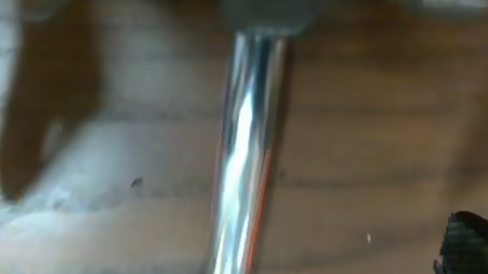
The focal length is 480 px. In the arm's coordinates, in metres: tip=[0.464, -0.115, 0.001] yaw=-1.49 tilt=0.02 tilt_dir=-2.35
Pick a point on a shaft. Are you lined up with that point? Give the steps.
Shaft: pixel (241, 195)
Spot straight below the gripper: (206, 215)
Offset right in the picture ≈ 0.007 m
Offset up in the picture ≈ 0.007 m
Picture right, in the arm's axes = (cos(yaw), sin(yaw)) = (cos(-1.49), sin(-1.49)) = (0.081, -0.997)
Picture up, in the arm's axes = (-sin(yaw), cos(yaw)) = (0.997, 0.081)
Move = offset right × picture right + offset up × picture up = 0.007 × (0.081, -0.997) + 0.007 × (0.997, 0.081) = (0.008, -0.006) m
Goal = tip + move = (0.464, -0.115) + (0.008, -0.006) = (0.472, -0.121) m
Distance to move = √(0.008² + (-0.006)²) = 0.010 m
Lined up (within 0.02 m)? 0.010 < 0.02, so yes
